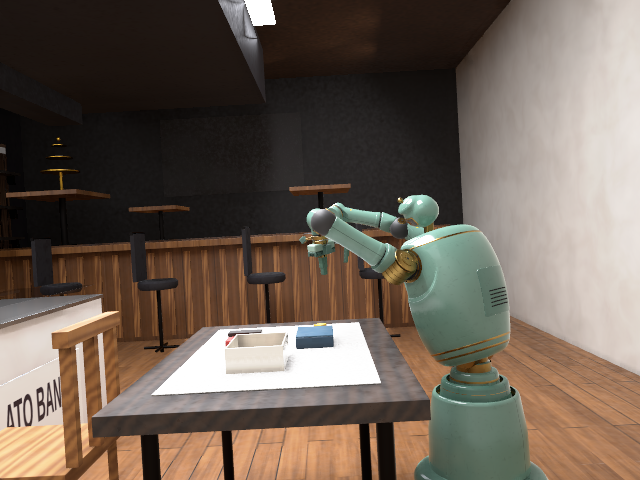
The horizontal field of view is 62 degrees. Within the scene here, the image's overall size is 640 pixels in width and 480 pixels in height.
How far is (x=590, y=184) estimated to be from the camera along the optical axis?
4.340 m

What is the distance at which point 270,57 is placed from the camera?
7.321 metres

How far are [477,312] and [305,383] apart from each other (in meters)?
0.727

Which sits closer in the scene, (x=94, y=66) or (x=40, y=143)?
(x=94, y=66)

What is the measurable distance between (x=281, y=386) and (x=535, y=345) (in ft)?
13.372

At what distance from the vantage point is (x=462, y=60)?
790.9cm

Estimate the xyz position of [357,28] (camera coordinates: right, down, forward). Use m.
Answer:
(0.451, -2.543, 6.430)

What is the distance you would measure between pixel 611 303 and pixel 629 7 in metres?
2.136

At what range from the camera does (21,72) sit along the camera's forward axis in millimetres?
5213

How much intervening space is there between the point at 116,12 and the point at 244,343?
324.7 cm

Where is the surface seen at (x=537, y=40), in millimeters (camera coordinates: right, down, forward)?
(2121, -1946, 5216)

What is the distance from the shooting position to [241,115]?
8362 mm

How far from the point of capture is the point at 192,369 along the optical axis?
64.29 inches

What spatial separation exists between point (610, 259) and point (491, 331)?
2.782 m

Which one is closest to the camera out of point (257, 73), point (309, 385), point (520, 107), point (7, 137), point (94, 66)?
point (309, 385)

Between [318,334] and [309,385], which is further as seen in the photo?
[318,334]

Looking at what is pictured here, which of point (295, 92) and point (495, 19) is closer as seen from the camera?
point (495, 19)

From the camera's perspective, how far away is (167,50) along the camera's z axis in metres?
4.825

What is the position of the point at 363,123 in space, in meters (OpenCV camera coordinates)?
(0.679, -1.819, 8.349)

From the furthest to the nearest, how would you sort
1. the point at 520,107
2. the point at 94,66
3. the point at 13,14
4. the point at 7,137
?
the point at 7,137, the point at 520,107, the point at 94,66, the point at 13,14

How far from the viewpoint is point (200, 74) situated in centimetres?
559.6

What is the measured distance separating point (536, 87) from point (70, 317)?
4.688m

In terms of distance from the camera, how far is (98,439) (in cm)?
178.4
